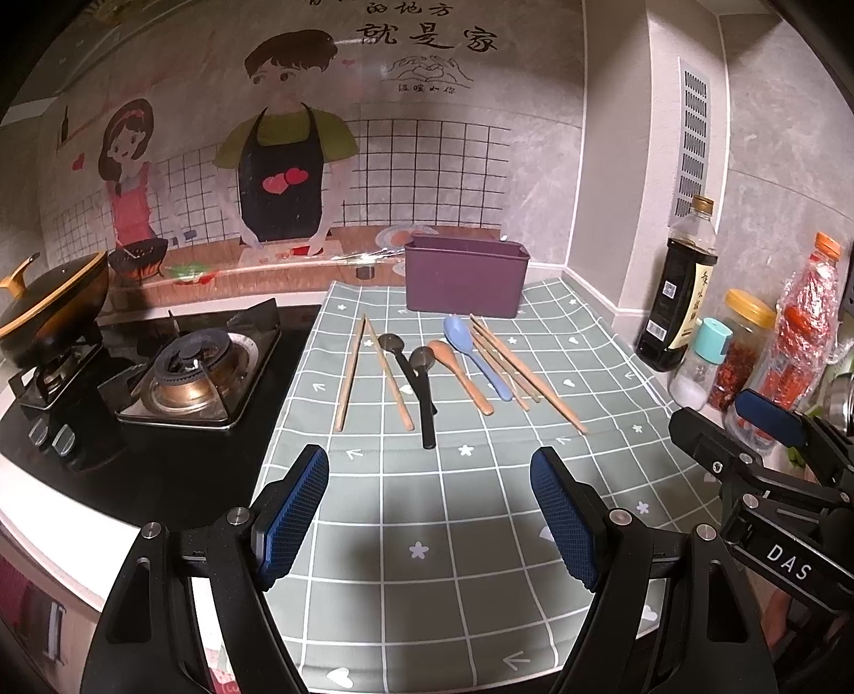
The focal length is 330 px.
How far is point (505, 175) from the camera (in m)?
0.499
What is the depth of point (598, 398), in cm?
35.3
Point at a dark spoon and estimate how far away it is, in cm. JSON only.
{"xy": [393, 343], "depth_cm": 43.2}
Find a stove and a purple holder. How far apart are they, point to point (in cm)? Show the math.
Stove: at (152, 420), depth ≈ 27.3 cm
Purple holder: at (452, 275), depth ≈ 47.6 cm
Offset in the image plane ≈ 40.0 cm
Depth offset = 47.6 - 27.3 = 20.3 cm
Straight-line distance = sqrt(offset in the image plane^2 + depth offset^2) = sqrt(40.0^2 + 20.3^2) = 44.9 cm
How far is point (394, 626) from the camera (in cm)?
15.6
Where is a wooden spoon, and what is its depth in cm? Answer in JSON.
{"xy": [443, 353], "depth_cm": 41.0}
